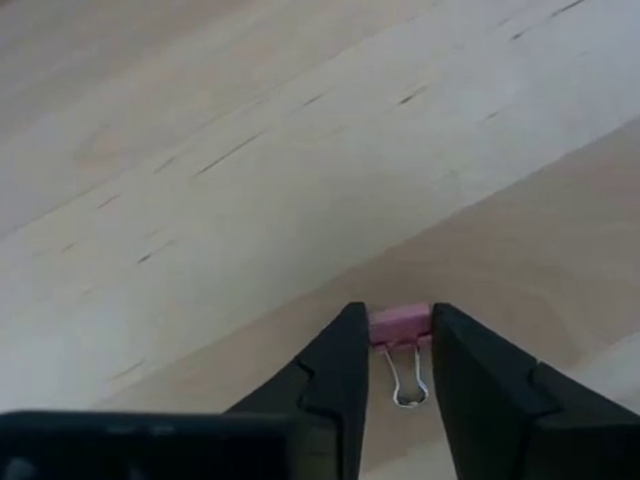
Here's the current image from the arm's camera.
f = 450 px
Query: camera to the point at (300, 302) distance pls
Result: 88 millimeters.
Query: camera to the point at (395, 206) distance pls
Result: 85 millimeters.
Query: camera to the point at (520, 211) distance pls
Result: 85 millimeters.
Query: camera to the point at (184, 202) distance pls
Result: 87 millimeters.
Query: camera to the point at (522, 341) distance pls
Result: 89 millimeters.
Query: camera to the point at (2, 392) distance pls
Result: 92 millimeters.
